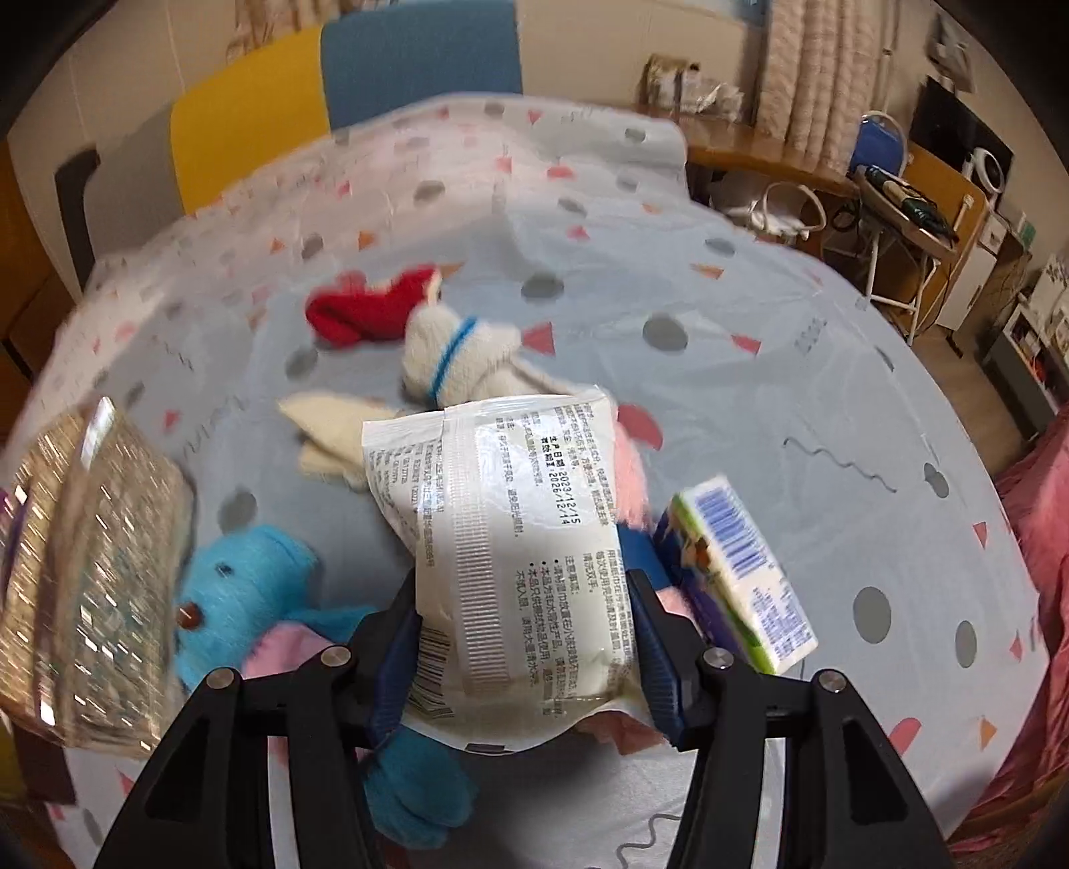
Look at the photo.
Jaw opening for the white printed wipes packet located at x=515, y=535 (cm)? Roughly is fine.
5 cm.

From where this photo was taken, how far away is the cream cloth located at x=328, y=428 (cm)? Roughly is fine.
18 cm.

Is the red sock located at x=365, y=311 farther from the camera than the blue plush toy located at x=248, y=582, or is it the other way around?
The red sock.

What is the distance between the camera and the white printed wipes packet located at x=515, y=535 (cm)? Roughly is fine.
10 cm.

